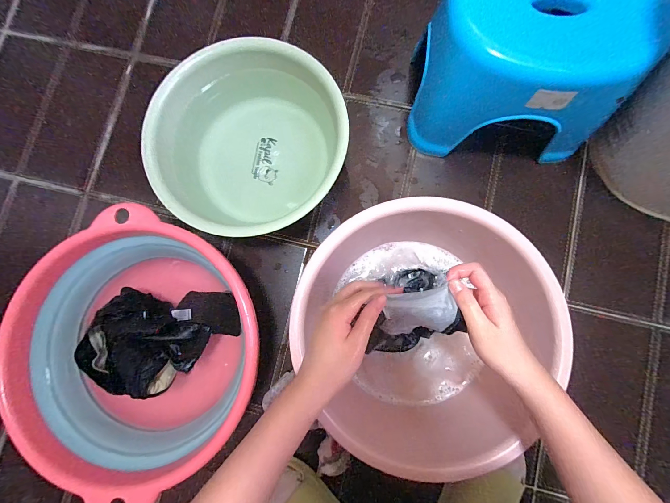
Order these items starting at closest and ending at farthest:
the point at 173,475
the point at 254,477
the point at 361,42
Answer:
1. the point at 254,477
2. the point at 173,475
3. the point at 361,42

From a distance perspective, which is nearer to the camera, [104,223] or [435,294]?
[435,294]

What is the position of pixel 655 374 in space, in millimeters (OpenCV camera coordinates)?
(531, 203, 476)

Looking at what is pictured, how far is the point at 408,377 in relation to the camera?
0.48 metres

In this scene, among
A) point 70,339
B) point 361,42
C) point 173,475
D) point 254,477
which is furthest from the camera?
point 361,42

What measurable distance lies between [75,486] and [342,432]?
0.36 meters

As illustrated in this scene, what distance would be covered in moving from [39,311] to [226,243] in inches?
11.44

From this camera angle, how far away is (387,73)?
1.894 feet

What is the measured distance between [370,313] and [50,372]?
0.51 meters

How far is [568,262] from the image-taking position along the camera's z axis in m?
0.50

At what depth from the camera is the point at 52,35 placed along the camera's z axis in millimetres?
600

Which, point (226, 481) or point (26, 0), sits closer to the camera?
point (226, 481)

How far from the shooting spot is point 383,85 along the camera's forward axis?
1.884 ft

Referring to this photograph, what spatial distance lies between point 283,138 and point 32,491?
0.89 metres

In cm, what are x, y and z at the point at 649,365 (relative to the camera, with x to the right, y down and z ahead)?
(52.6, 19.0, 48.0)

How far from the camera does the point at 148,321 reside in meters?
0.44

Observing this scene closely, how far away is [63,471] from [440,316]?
53.2 cm

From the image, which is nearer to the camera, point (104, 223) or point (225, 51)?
point (104, 223)

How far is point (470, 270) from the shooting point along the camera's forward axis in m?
0.30

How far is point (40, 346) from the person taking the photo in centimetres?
43.7

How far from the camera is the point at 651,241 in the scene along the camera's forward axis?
516 millimetres

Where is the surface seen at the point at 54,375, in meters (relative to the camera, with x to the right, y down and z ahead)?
(-0.427, 0.189, 0.440)

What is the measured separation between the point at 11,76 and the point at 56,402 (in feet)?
2.22
